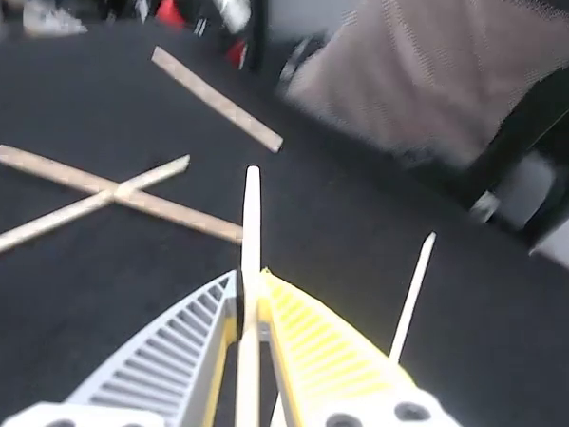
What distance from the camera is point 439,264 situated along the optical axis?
1.290 feet

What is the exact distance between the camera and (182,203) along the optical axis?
13.52 inches

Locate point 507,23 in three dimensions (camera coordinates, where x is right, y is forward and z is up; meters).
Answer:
(0.210, 0.410, 0.179)

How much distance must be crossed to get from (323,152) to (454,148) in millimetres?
186

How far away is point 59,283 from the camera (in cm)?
26.3

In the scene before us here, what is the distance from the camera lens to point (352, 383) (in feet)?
0.287

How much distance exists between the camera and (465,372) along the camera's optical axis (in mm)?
320

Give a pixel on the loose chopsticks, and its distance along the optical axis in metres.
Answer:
(206, 98), 0.459 metres

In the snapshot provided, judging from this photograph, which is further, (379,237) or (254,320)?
(379,237)

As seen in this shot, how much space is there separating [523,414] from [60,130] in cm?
41.5

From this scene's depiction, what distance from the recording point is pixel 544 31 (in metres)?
0.402

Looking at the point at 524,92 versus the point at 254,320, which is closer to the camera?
the point at 254,320

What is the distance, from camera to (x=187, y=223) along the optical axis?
0.329 meters

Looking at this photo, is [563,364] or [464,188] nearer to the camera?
[563,364]

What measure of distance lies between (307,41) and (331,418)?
0.575 metres

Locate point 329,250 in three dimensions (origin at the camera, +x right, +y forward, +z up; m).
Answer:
(0.037, 0.361, -0.031)

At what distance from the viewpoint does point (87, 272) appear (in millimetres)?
275

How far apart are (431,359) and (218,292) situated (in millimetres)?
245
